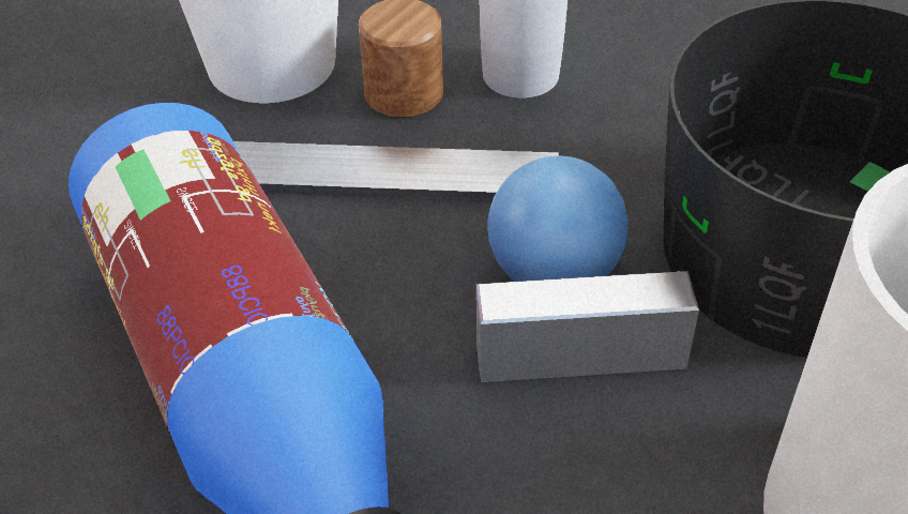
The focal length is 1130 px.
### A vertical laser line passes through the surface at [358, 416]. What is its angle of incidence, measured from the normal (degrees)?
49

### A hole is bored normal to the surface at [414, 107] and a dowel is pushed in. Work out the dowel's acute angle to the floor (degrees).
0

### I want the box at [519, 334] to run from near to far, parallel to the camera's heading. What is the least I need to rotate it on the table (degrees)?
87

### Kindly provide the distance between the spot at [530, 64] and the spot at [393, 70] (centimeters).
5.1

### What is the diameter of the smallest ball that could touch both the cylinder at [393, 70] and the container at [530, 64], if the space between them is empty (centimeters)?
1.5

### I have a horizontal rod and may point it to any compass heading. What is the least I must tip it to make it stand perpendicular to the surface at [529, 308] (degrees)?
90

